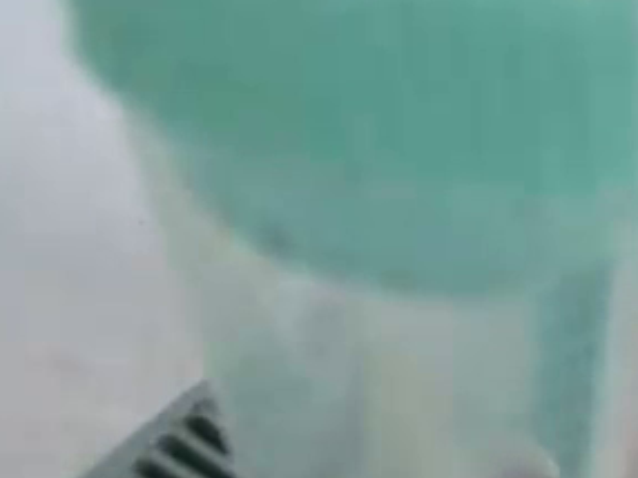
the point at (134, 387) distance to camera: 258 mm
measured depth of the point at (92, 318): 270 mm
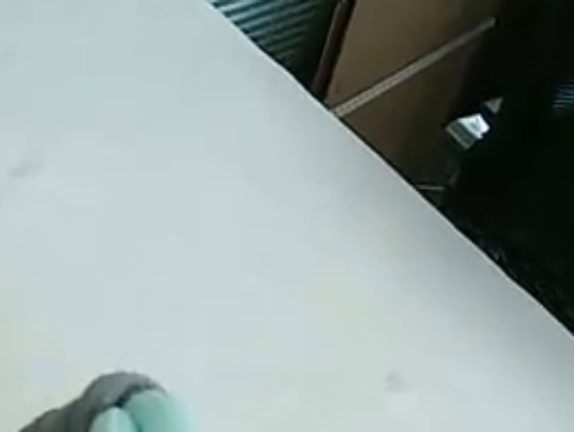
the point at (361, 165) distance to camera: 612 mm
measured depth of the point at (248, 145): 592 mm
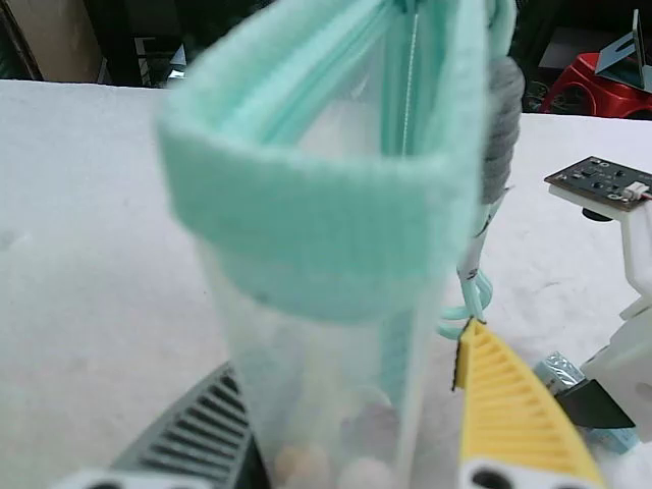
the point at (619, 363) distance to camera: 200 mm
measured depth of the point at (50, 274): 275 mm
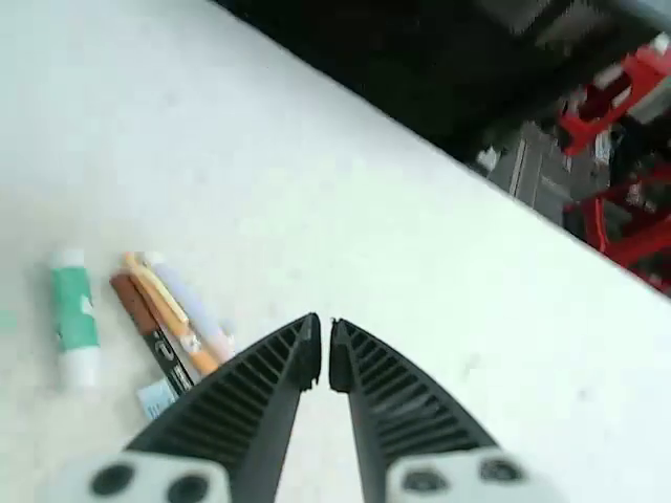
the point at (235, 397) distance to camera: 95 mm
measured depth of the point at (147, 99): 347 mm
